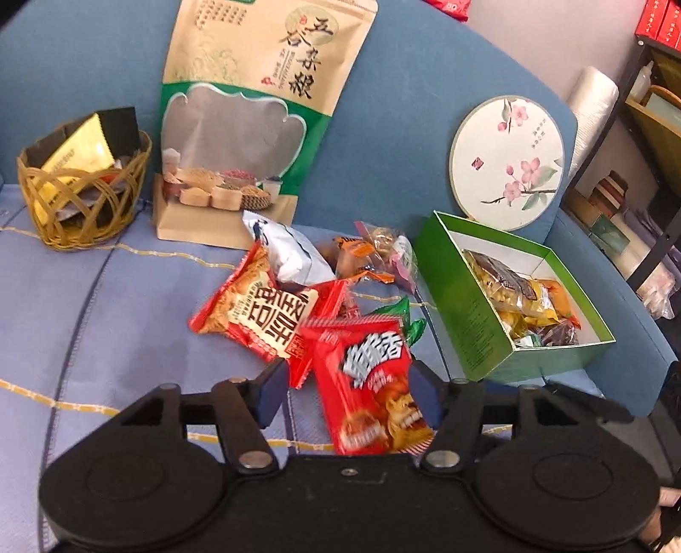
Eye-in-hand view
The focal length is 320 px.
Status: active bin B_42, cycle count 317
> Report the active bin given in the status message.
The active bin is B_42.
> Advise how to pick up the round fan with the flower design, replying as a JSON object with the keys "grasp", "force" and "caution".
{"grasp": "pinch it by the rim", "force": "light", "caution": "avoid poking or creasing the painted face"}
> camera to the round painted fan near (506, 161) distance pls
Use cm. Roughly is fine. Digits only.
37
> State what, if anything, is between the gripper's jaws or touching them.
A red snack packet with white lettering appears to be between the gripper's jaws.
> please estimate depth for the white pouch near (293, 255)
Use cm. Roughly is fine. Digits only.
25
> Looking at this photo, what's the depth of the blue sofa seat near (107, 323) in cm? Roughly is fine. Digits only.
18
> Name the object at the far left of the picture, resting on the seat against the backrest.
It is a small woven basket with a few items inside.
